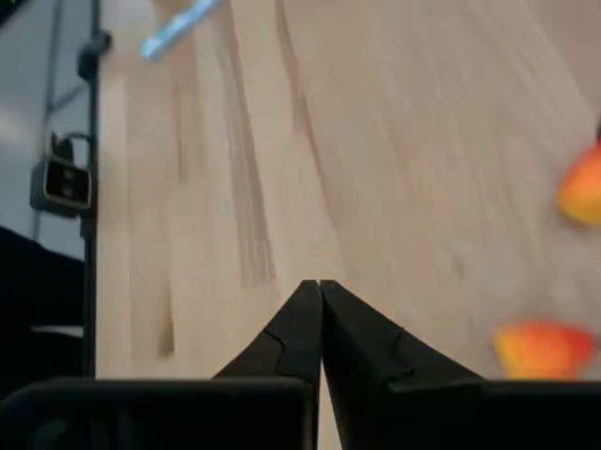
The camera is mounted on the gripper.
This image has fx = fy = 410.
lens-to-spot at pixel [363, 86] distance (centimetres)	26.6
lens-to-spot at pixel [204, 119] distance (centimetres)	33.5
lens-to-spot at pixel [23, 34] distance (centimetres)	282.9
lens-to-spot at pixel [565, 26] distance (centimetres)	21.5
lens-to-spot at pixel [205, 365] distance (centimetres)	27.1
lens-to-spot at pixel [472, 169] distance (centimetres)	21.9
